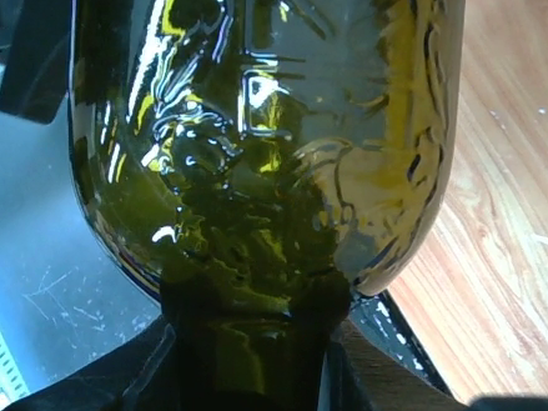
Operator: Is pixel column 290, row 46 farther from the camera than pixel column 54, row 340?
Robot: No
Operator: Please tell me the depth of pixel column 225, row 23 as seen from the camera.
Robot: About 9.4 centimeters
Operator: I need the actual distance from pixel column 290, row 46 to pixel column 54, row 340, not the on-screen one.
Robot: About 57.3 centimeters
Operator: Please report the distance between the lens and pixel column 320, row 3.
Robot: About 9.2 centimeters
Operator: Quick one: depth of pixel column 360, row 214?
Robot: About 10.0 centimeters
